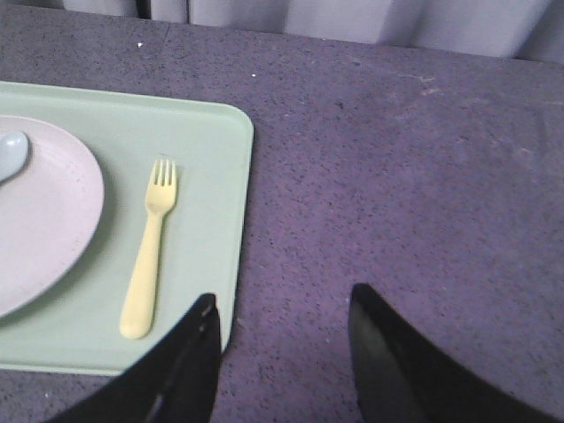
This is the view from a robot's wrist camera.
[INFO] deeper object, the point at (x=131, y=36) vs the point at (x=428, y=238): The point at (x=131, y=36)
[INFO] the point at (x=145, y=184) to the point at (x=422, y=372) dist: 35 cm
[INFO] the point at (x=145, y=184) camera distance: 39 cm
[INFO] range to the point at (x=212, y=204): 39 cm
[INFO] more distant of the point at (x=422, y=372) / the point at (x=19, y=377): The point at (x=19, y=377)
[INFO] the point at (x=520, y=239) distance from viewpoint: 39 cm
